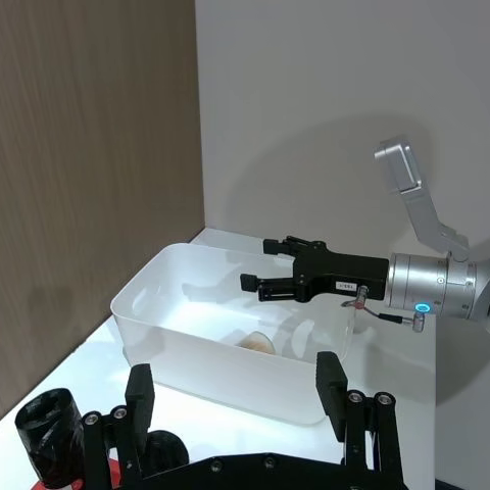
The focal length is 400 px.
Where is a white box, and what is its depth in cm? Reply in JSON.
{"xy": [183, 313], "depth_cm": 67.4}
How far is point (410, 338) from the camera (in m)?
0.624
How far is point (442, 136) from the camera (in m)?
0.664
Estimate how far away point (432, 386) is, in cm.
54.5
